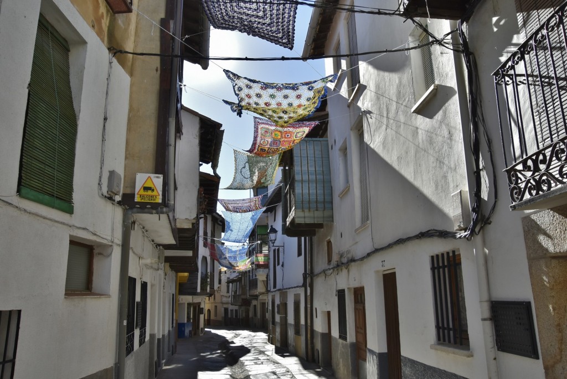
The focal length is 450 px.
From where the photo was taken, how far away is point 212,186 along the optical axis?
1923cm

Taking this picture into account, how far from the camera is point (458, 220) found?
539 cm

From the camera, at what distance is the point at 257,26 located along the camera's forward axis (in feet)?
27.5

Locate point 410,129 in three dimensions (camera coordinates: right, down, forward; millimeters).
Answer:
(2028, -967, 7258)

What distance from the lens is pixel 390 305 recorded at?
333 inches

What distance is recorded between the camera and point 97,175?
19.1 ft

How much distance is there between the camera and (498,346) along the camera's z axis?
4668 mm

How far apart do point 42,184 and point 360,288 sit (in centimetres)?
744

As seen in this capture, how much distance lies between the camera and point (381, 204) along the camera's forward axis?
8.48m

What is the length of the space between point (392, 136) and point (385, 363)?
13.7ft

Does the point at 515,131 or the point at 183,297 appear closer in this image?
the point at 515,131

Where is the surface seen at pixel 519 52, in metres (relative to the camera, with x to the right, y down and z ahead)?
(2.12, -1.24, 4.08)

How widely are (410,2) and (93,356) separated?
18.7ft

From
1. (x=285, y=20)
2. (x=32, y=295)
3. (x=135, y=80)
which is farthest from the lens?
(x=285, y=20)

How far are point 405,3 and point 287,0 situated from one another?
63.5 inches

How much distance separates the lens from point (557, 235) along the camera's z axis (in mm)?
3861

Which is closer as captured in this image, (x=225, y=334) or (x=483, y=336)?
(x=483, y=336)

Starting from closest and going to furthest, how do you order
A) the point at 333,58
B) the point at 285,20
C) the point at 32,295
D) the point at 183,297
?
the point at 32,295
the point at 285,20
the point at 333,58
the point at 183,297

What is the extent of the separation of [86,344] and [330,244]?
29.5 feet

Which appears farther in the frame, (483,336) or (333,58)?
(333,58)

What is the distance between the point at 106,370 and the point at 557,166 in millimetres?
5630

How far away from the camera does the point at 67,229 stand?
4.87 meters

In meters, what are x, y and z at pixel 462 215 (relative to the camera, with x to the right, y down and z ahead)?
(2.08, 0.30, 5.29)
